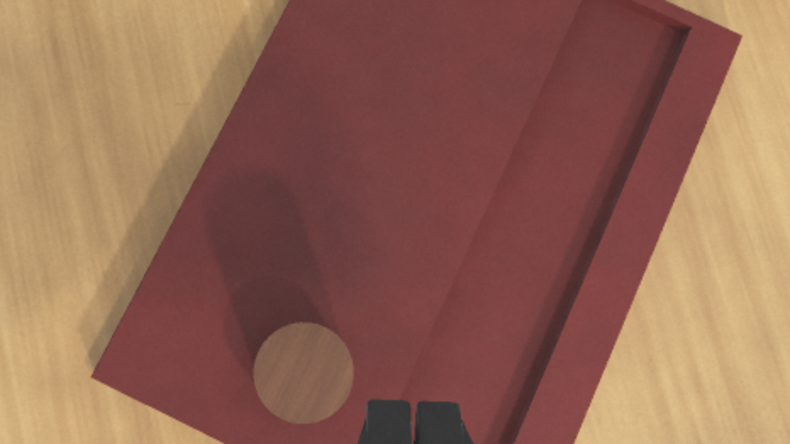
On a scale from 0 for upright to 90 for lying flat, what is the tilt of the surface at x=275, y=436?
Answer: 90°.
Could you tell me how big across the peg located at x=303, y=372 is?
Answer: 0.028 metres.
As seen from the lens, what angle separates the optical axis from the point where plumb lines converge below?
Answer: 11°.
